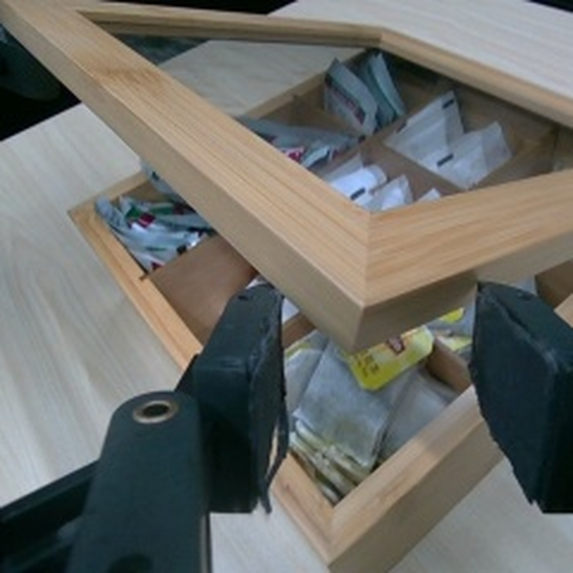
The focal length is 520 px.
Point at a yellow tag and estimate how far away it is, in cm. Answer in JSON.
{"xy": [395, 354], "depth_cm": 19.5}
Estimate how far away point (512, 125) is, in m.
0.286
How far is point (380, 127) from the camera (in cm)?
29.7
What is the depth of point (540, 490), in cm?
7.4
